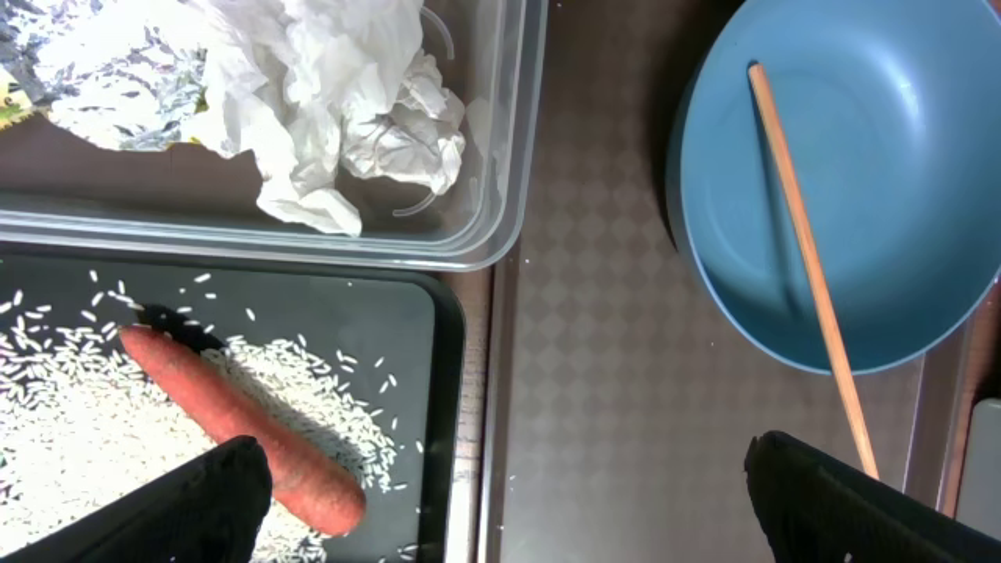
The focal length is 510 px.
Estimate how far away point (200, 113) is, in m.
0.180
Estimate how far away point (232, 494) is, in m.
0.086
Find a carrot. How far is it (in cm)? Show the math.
Position in the image: (318, 491)
Edges: (119, 335), (357, 521)
Span in pixels = sqrt((357 - 119)^2 + (521 - 335)^2) = 302 px
Real span ≈ 13.1 cm
Depth = focal length * real span / span in pixels = 510 * 13.1 / 302 = 22.1 cm
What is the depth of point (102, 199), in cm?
21.8
